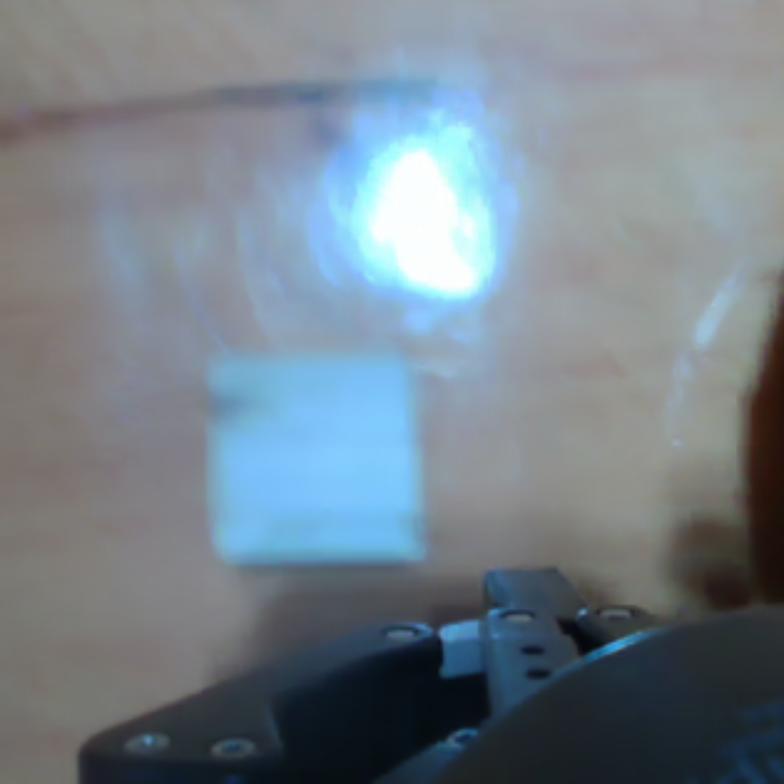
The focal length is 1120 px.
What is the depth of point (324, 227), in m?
0.328
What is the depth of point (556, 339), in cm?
32.5
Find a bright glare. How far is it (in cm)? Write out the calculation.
Pixel: (421, 222)
Opposite edges: (359, 201), (491, 240)
Apparent size = sqrt((491 - 359)^2 + (240 - 201)^2) = 138 px
True size ≈ 4.0 cm
Depth = focal length * true size / apparent size = 1120 * 4.0 / 138 = 32.5 cm
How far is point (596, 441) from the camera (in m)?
0.324
